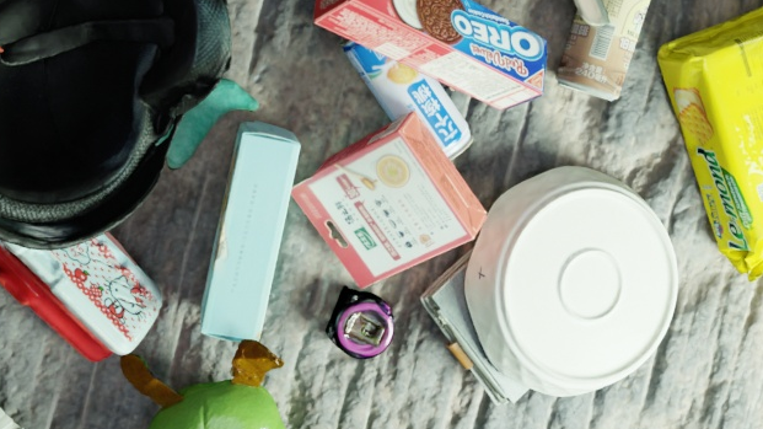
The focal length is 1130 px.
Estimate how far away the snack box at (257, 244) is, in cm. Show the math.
Endpoints: (270, 124), (226, 340)
Actual span: about 18.5 cm
Apparent span = sqrt((270 - 226)^2 + (340 - 124)^2) = 220 px
Depth = focal length * actual span / apparent span = 1130 * 18.5 / 220 = 95.0 cm
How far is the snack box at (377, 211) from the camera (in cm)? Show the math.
Endpoints: (329, 247), (451, 161)
Actual span: about 12.8 cm
Apparent span = sqrt((451 - 329)^2 + (247 - 161)^2) = 149 px
Depth = focal length * actual span / apparent span = 1130 * 12.8 / 149 = 97.1 cm
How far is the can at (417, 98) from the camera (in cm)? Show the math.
Endpoints: (346, 56), (471, 136)
Actual span: about 12.8 cm
Apparent span = sqrt((471 - 346)^2 + (136 - 56)^2) = 148 px
Depth = focal length * actual span / apparent span = 1130 * 12.8 / 148 = 97.7 cm
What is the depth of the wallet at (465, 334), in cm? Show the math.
Endpoints: (449, 268), (503, 404)
Actual span: about 13.1 cm
Apparent span = sqrt((503 - 449)^2 + (404 - 268)^2) = 146 px
Depth = focal length * actual span / apparent span = 1130 * 13.1 / 146 = 101.4 cm
